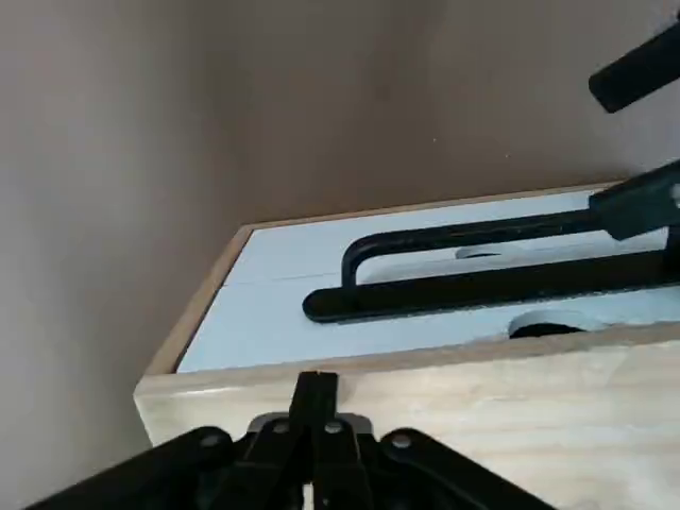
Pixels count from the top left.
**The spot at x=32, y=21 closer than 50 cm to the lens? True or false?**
True.

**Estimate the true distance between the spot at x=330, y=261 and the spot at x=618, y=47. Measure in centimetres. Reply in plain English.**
The estimated distance from the spot at x=618, y=47 to the spot at x=330, y=261 is 26.3 cm.

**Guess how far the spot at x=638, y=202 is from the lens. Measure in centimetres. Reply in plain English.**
The camera is separated from the spot at x=638, y=202 by 15.2 cm.

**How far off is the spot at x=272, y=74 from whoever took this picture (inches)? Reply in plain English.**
From the lens, the spot at x=272, y=74 is about 12.0 in away.

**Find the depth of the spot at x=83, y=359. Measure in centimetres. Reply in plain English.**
The distance between the lens and the spot at x=83, y=359 is 40.8 cm.

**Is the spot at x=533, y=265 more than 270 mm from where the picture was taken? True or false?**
False.

